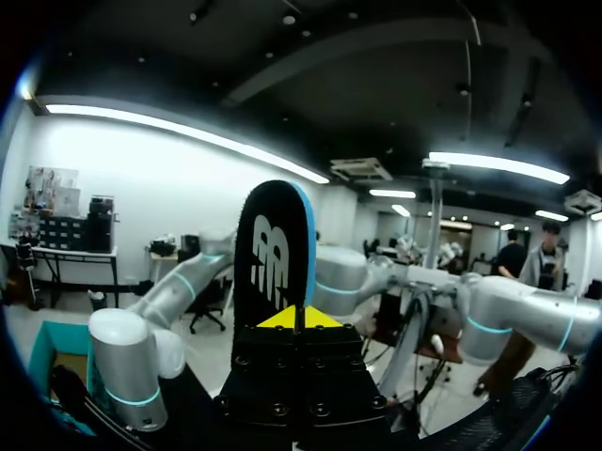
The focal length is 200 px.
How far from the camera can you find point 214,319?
200.3cm

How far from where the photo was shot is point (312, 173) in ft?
13.529

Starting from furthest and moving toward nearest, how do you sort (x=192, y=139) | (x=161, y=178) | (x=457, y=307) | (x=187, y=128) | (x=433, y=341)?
1. (x=192, y=139)
2. (x=161, y=178)
3. (x=187, y=128)
4. (x=433, y=341)
5. (x=457, y=307)

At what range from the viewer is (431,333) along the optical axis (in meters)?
1.054

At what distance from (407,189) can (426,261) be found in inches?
184.51

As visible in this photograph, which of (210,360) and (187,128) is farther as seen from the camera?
(187,128)

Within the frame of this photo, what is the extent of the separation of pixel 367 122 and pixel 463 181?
7.731ft

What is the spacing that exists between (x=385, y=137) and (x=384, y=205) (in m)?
3.309

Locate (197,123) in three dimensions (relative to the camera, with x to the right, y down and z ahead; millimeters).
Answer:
(-1545, -1577, 2292)

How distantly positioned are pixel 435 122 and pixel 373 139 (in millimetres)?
1404

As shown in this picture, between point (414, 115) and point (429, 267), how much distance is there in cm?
285.6

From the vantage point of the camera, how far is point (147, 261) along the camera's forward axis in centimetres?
224.9

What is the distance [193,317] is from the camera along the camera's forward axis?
2.098 meters

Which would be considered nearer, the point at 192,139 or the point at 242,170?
the point at 192,139

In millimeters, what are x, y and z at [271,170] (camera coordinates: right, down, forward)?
(-656, -1267, 3972)

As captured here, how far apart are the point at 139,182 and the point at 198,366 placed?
8.177ft

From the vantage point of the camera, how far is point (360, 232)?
6358 millimetres

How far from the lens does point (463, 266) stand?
5023 mm

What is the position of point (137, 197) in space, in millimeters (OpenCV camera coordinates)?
(-2344, -477, 2073)

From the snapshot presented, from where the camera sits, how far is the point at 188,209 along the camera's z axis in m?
2.747

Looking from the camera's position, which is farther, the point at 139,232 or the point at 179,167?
the point at 179,167

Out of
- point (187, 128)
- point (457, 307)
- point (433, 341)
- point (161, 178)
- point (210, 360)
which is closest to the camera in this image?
point (457, 307)

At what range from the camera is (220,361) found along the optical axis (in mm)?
1459
